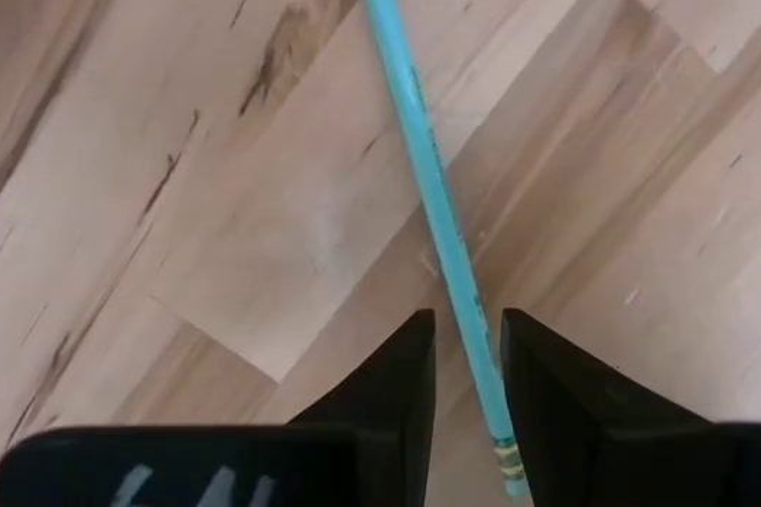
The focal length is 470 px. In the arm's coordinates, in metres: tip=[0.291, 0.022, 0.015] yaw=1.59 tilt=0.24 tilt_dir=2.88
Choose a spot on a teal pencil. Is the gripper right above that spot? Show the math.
Teal pencil: at (435, 234)
Going straight down, the gripper lands at: (461, 305)
Gap right in the picture ≈ -0.008 m
Gap up in the picture ≈ 0.020 m
Picture right, in the arm's axes = (cos(yaw), sin(yaw)) = (cos(1.59), sin(1.59)) = (-0.019, 1.000)
Picture up, in the arm's axes = (-sin(yaw), cos(yaw)) = (-1.000, -0.019)
Move = gap right * picture right + gap up * picture up = -0.008 * (-0.019, 1.000) + 0.020 * (-1.000, -0.019) = (-0.020, -0.008) m
New position = tip + move = (0.291, 0.022) + (-0.020, -0.008) = (0.271, 0.014) m
Length of the move = sqrt((-0.020)^2 + (-0.008)^2) = 0.022 m
Lined up (within 0.02 m)? 0.022 >= 0.02, so no
